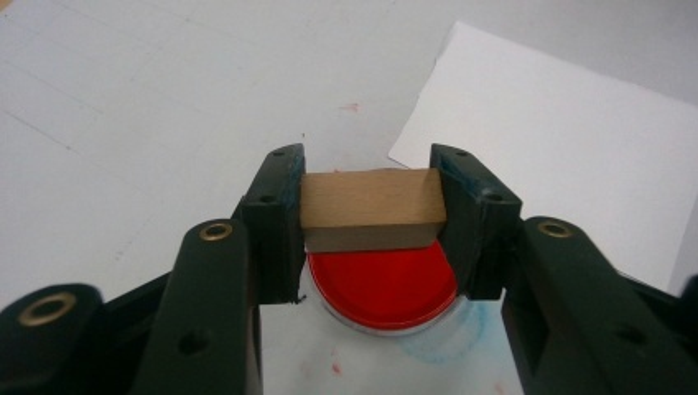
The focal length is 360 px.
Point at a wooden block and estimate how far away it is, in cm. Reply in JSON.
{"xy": [369, 209], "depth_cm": 8.4}
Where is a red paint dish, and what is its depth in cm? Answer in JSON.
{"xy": [386, 288], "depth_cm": 16.0}
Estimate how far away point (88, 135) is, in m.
0.228
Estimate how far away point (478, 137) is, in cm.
19.8
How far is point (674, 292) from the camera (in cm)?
15.9
